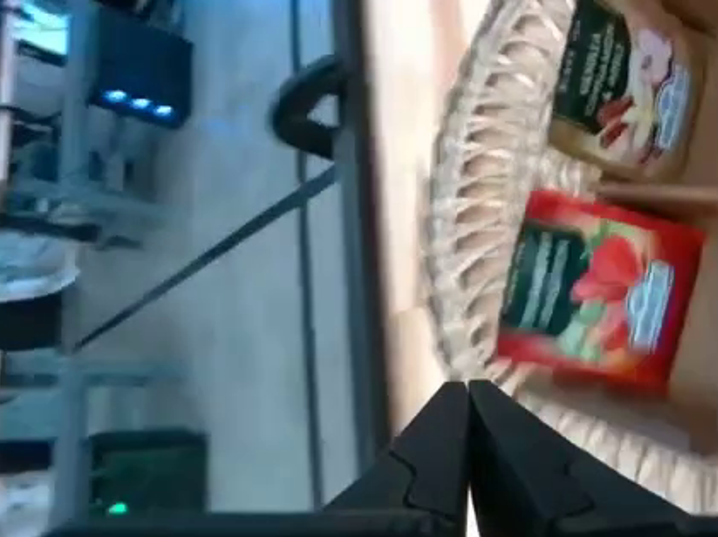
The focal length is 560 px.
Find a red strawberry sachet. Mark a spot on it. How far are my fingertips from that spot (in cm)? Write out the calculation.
Where the fingertips would meet: at (470, 409), depth: about 11.0 cm
Red strawberry sachet: at (604, 258), depth: about 19.6 cm
Forward = object depth - fingertip depth = 19.6 - 11.0 = 8.6 cm
Right of the fingertips: about 5.6 cm
Down from the fingertips: about -3.8 cm
Straight-line distance = sqrt(forward^2 + right^2 + down^2) = sqrt(8.6^2 + 5.6^2 + (-3.8)^2) = 10.9 cm
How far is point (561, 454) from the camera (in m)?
0.07
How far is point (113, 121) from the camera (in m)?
3.15
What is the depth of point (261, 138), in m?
2.38
